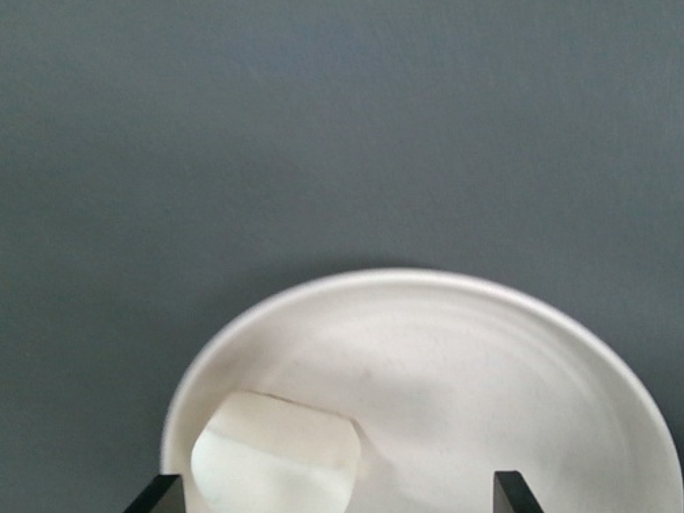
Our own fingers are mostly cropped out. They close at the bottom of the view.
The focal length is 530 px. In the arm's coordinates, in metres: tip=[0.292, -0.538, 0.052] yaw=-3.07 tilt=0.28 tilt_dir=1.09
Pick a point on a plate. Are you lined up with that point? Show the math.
Plate: pixel (462, 377)
Going straight down, the gripper lands at: (368, 419)
Gap right in the image ≈ 0.037 m
Gap up in the image ≈ 0.021 m
Image right, in the arm's axes = (cos(yaw), sin(yaw)) = (cos(-3.07), sin(-3.07)) = (-0.997, -0.072)
Image up, in the arm's axes = (-sin(yaw), cos(yaw)) = (0.072, -0.997)
Move = gap right × image right + gap up × image up = 0.037 × (-0.997, -0.072) + 0.021 × (0.072, -0.997) = (-0.035, -0.024) m
Goal = tip + move = (0.292, -0.538) + (-0.035, -0.024) = (0.257, -0.562) m
Length of the move = √((-0.035)² + (-0.024)²) = 0.042 m
Lined up (within 0.02 m)? 0.042 ≥ 0.02, so no
